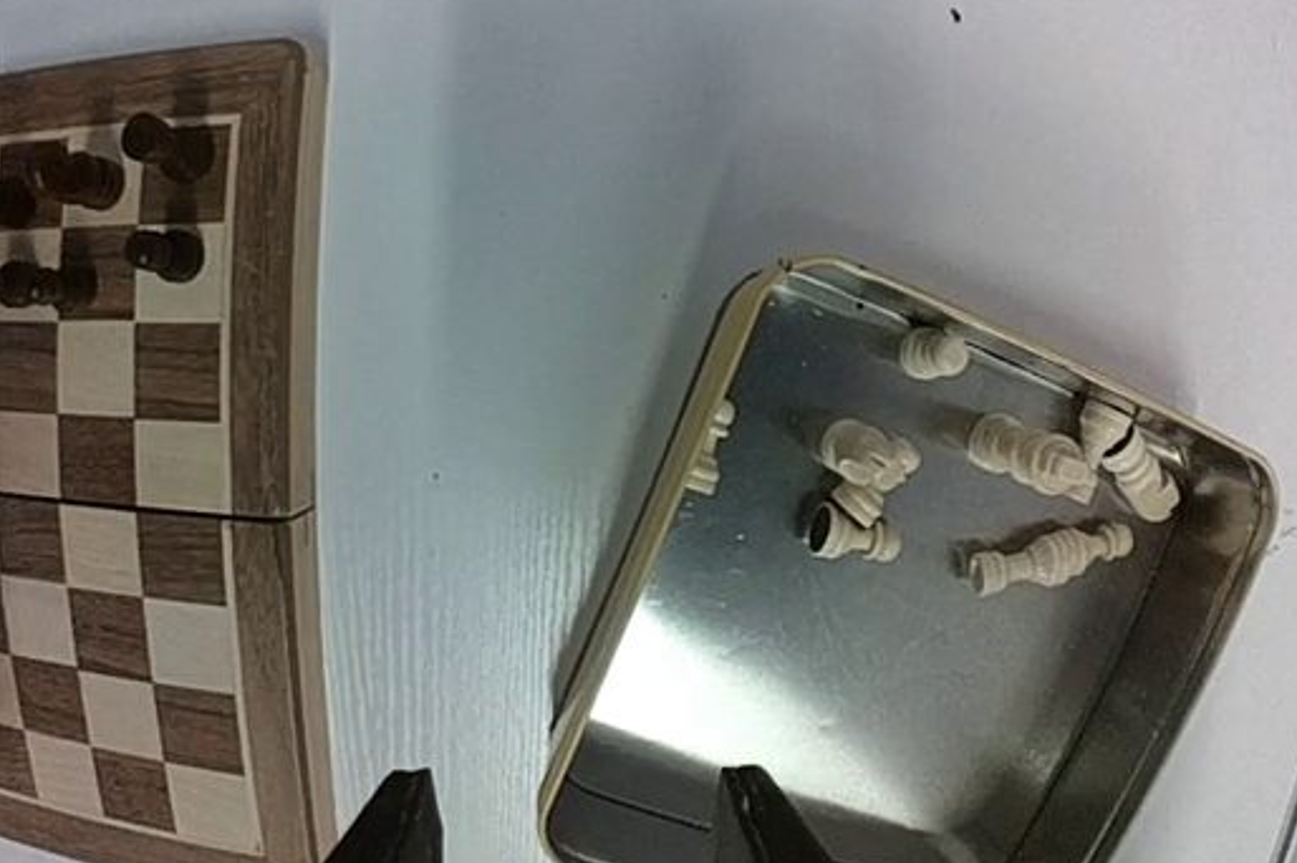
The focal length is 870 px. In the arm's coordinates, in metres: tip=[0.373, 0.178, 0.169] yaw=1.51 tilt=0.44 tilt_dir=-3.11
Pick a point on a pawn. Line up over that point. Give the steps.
Pawn: at (172, 253)
Going straight down, the gripper lands at: (600, 523)
Offset right in the image ≈ -0.119 m
Offset up in the image ≈ 0.083 m
Image right, in the arm's axes = (cos(yaw), sin(yaw)) = (cos(1.51), sin(1.51)) = (0.061, 0.998)
Image up, in the arm's axes = (-sin(yaw), cos(yaw)) = (-0.998, 0.061)
Move = offset right · image right + offset up · image up = -0.119 · (0.061, 0.998) + 0.083 · (-0.998, 0.061) = (-0.090, -0.114) m
New position = tip + move = (0.373, 0.178) + (-0.090, -0.114) = (0.283, 0.064) m
Length of the move = √((-0.090)² + (-0.114)²) = 0.145 m
Lined up already (within 0.02 m)? 0.145 ≥ 0.02, so no
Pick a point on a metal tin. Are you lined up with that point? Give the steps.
Metal tin: at (967, 743)
Going straight down, the gripper lands at: (600, 523)
Offset right in the image ≈ 0.127 m
Offset up in the image ≈ -0.084 m
Image right, in the arm's axes = (cos(yaw), sin(yaw)) = (cos(1.51), sin(1.51)) = (0.061, 0.998)
Image up, in the arm's axes = (-sin(yaw), cos(yaw)) = (-0.998, 0.061)
Move = offset right · image right + offset up · image up = 0.127 · (0.061, 0.998) + (-0.084) · (-0.998, 0.061) = (0.092, 0.122) m
New position = tip + move = (0.373, 0.178) + (0.092, 0.122) = (0.465, 0.300) m
Length of the move = √(0.092² + 0.122²) = 0.153 m
Lined up (within 0.02 m)? 0.153 ≥ 0.02, so no
